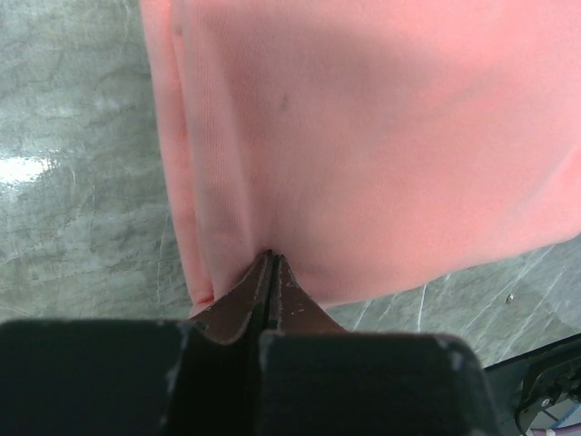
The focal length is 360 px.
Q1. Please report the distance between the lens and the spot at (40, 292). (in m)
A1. Depth: 0.13 metres.

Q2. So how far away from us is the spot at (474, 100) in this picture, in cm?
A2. Its depth is about 15 centimetres.

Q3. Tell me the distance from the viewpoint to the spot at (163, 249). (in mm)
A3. Depth: 144 millimetres.

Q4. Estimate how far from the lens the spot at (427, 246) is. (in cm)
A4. Approximately 17 centimetres.

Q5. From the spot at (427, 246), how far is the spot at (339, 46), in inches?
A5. Estimated: 4 inches.

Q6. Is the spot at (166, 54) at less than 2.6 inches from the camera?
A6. No

